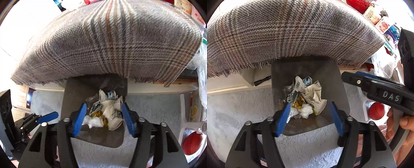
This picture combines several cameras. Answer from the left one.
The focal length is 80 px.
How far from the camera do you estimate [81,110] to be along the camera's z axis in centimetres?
10.0

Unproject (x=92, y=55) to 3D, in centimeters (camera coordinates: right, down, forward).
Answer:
(-1.6, -4.5, 11.7)

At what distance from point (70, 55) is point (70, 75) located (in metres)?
0.096

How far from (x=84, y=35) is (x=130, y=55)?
2.71 inches

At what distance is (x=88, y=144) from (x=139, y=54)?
0.483 m

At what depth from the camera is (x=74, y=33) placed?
0.078 m

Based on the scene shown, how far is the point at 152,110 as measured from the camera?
1.090ft

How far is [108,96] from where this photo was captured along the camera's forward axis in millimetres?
327

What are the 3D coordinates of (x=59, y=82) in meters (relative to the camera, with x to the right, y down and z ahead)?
(-0.157, -0.009, 0.256)

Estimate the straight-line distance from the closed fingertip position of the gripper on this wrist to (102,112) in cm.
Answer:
20.4

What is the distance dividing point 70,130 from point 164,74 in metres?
0.182

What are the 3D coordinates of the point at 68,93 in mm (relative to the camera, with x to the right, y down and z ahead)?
(-116, 29, 246)

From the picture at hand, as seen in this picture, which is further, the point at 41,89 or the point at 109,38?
the point at 41,89

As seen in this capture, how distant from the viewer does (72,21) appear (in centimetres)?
8.6

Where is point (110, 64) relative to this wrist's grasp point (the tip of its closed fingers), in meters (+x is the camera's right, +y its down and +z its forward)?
(0.011, -0.073, 0.007)

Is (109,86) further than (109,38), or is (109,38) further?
(109,86)

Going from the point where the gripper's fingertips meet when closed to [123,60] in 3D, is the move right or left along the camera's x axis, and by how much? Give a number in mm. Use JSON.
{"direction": "right", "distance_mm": 32}

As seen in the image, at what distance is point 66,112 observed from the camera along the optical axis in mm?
216

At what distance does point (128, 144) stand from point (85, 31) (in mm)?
456

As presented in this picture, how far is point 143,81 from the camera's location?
0.598ft

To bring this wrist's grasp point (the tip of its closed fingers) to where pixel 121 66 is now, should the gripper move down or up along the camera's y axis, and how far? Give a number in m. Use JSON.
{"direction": "up", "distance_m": 0.070}

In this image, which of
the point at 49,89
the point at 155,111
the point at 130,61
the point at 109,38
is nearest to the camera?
the point at 109,38

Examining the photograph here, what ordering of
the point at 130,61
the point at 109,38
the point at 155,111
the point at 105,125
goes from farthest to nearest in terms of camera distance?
the point at 155,111
the point at 105,125
the point at 130,61
the point at 109,38

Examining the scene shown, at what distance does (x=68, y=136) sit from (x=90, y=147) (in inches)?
16.96

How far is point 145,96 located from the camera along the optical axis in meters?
0.364

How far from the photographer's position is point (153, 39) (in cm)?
6.8

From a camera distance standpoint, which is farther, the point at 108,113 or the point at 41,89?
the point at 41,89
